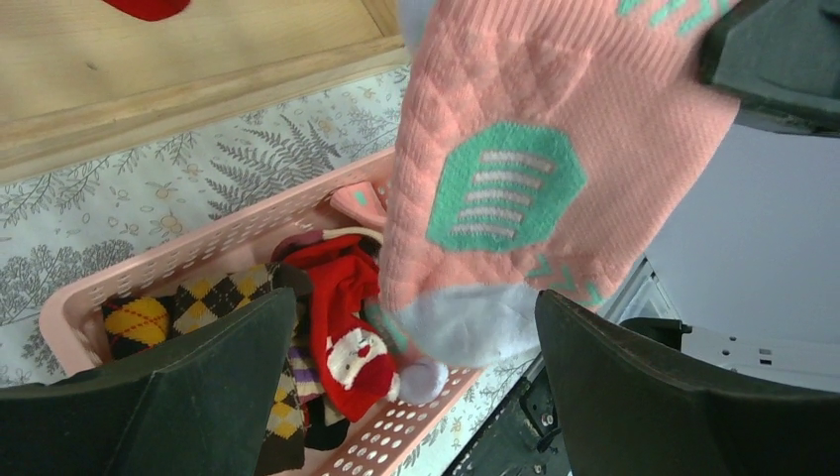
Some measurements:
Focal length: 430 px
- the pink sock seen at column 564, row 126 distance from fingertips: 73 millimeters
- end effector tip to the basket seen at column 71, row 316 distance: 211 millimeters
